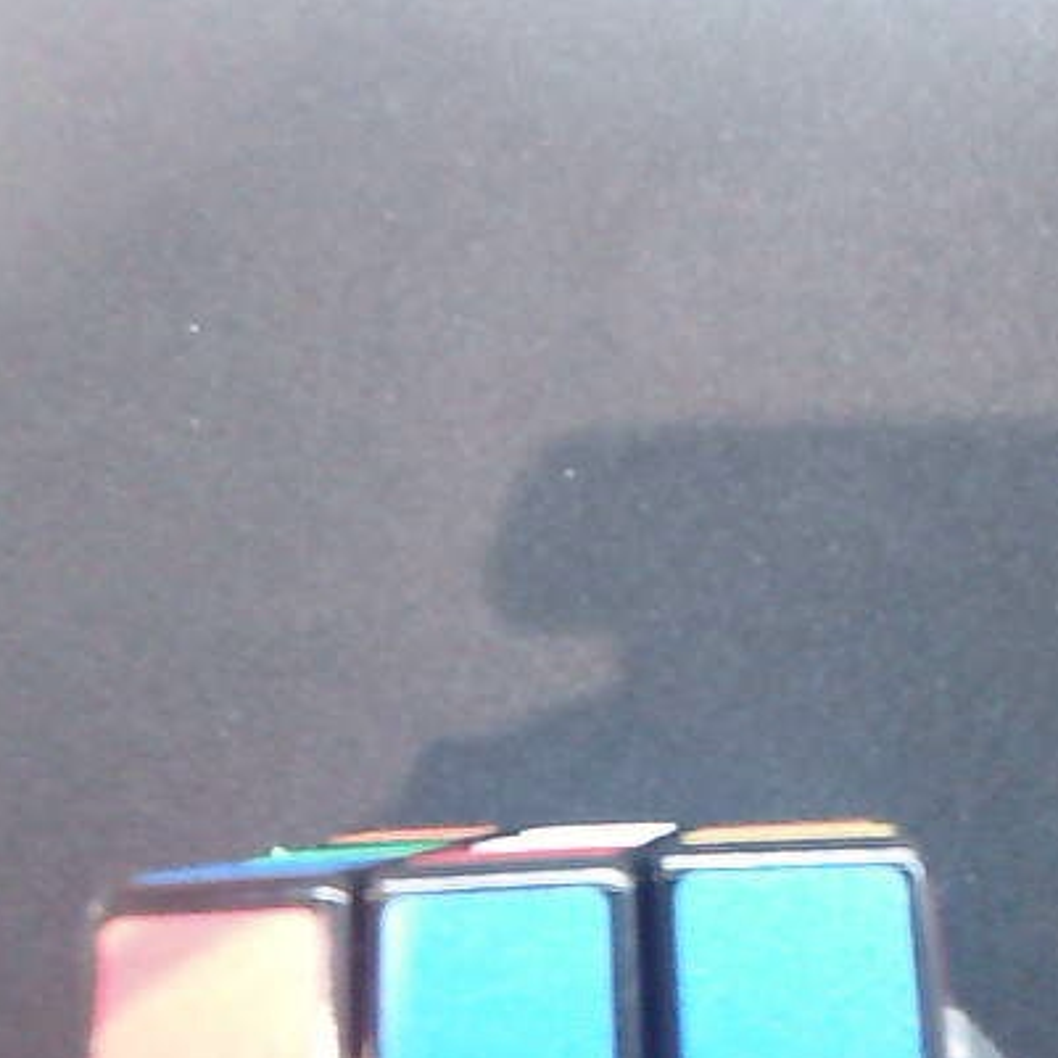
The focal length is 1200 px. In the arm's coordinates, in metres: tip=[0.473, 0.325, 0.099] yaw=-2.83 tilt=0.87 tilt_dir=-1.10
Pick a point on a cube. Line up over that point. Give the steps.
Cube: pixel (798, 972)
Spot straight below the gripper: (557, 988)
Offset right in the picture ~ 0.020 m
Offset up in the picture ~ 0.003 m
Picture right, in the arm's axes = (cos(yaw), sin(yaw)) = (cos(-2.83), sin(-2.83)) = (-0.952, -0.307)
Picture up, in the arm's axes = (-sin(yaw), cos(yaw)) = (0.307, -0.952)
Move = offset right * picture right + offset up * picture up = 0.020 * (-0.952, -0.307) + 0.003 * (0.307, -0.952) = (-0.018, -0.009) m
Target = tip + move = (0.473, 0.325) + (-0.018, -0.009) = (0.455, 0.316) m
Length of the move = sqrt((-0.018)**2 + (-0.009)**2) = 0.02012 m
Lined up before the move (within 0.02 m)? 0.02012 >= 0.02, so no
